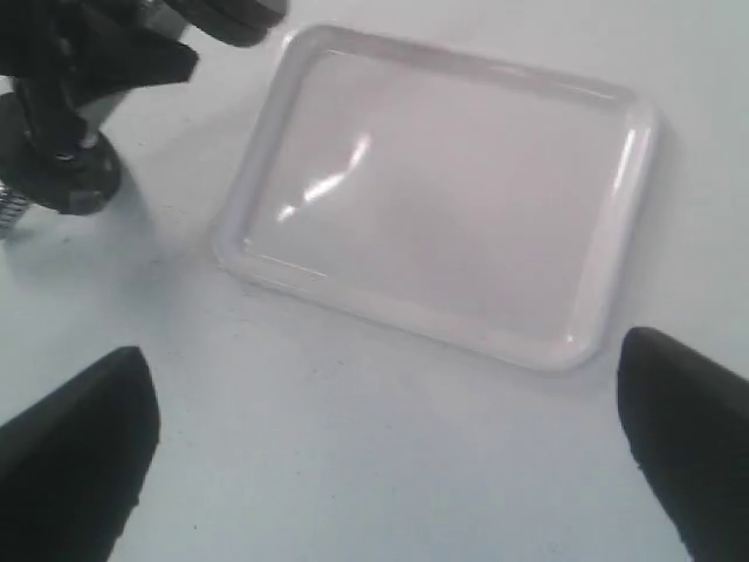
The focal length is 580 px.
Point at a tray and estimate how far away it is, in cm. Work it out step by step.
Position in the image: (445, 199)
Endpoints: (250, 139), (628, 241)
Apparent size = √((628 − 250)² + (241 − 139)²) = 392 px
Real size ≈ 26.4 cm
Depth = focal length × real size / apparent size = 580 × 26.4 / 392 = 39.1 cm
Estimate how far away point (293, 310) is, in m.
0.381
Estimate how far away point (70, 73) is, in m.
0.270
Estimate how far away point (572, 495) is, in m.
0.336
